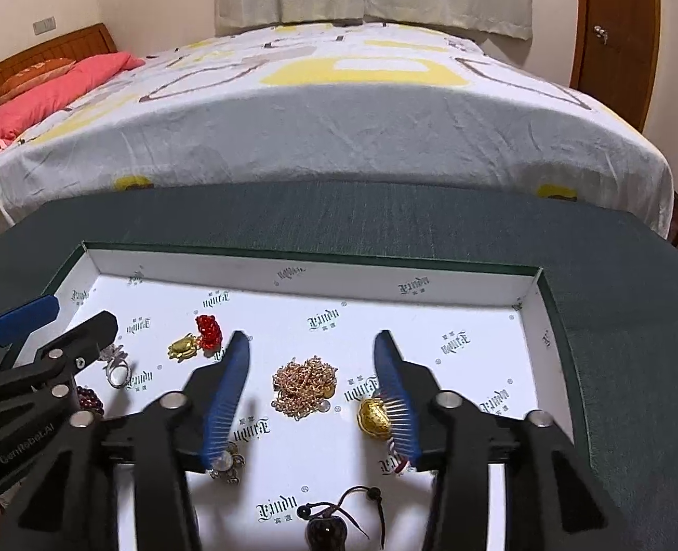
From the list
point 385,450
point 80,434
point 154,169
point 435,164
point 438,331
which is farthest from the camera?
point 154,169

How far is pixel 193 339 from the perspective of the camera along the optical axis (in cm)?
17.5

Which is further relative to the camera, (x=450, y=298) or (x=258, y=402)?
(x=450, y=298)

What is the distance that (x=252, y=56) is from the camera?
22.86 inches

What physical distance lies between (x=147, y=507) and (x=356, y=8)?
1725mm

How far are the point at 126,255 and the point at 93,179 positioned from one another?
1.034 feet

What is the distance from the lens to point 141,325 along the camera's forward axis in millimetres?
184

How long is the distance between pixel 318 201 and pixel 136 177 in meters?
0.274

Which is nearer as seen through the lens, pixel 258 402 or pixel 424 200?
pixel 258 402

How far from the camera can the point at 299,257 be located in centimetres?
18.0

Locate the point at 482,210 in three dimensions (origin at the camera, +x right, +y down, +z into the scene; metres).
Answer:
(0.141, -0.061, 0.286)

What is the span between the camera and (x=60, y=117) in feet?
1.800

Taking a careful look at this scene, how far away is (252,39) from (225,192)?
102.9 cm

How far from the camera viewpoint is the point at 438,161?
0.324 metres

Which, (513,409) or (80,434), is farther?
(513,409)

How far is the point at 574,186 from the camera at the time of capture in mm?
316

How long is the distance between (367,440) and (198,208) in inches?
10.90

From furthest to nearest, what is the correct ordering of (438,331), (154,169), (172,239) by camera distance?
(154,169) > (172,239) > (438,331)

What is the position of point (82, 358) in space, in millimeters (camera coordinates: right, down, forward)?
(-112, 39, 104)

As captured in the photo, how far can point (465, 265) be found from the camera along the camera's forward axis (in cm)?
16.9

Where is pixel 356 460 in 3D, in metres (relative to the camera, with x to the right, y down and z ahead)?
(0.010, 0.086, 0.132)

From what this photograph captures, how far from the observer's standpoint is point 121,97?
0.495 m

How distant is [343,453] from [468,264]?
4.62 inches
